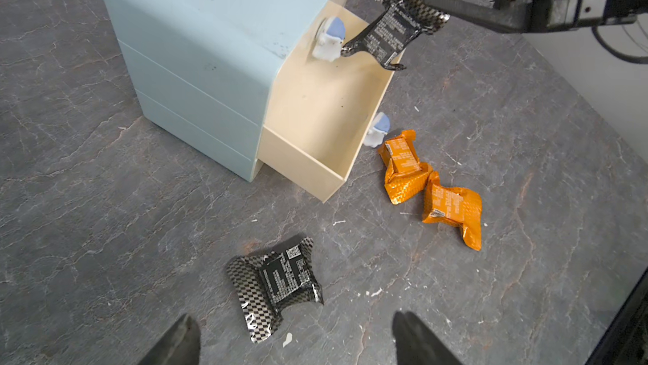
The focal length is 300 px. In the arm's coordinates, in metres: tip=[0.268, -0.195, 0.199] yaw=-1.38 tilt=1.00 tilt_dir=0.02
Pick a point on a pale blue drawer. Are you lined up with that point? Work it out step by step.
Pale blue drawer: at (213, 15)
Where the gripper would land if it went straight down: (240, 330)
Error right in the picture ≈ -0.045 m
Error up in the picture ≈ 0.157 m
Picture right, in the arm's axes = (cos(yaw), sin(yaw)) = (cos(-1.38), sin(-1.38)) = (0.190, -0.982)
Picture up, in the arm's axes = (-sin(yaw), cos(yaw)) = (0.982, 0.190)
Move = error right · picture right + error up · picture up = -0.045 · (0.190, -0.982) + 0.157 · (0.982, 0.190) = (0.146, 0.074) m
Target = tip + move = (0.268, -0.195) + (0.146, 0.074) = (0.414, -0.121) m
Distance to move = √(0.146² + 0.074²) = 0.164 m
Lined up (within 0.02 m)? 0.164 ≥ 0.02, so no
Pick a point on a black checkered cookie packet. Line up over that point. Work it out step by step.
Black checkered cookie packet: at (391, 26)
Where the gripper would land if it went straight down: (240, 330)
Error right in the picture ≈ 0.100 m
Error up in the picture ≈ 0.218 m
Picture right, in the arm's axes = (cos(yaw), sin(yaw)) = (cos(-1.38), sin(-1.38)) = (0.190, -0.982)
Picture up, in the arm's axes = (-sin(yaw), cos(yaw)) = (0.982, 0.190)
Move = error right · picture right + error up · picture up = 0.100 · (0.190, -0.982) + 0.218 · (0.982, 0.190) = (0.233, -0.057) m
Target = tip + move = (0.268, -0.195) + (0.233, -0.057) = (0.501, -0.252) m
Distance to move = √(0.233² + (-0.057)²) = 0.240 m
Lined up to begin with (within 0.02 m)? 0.240 ≥ 0.02, so no
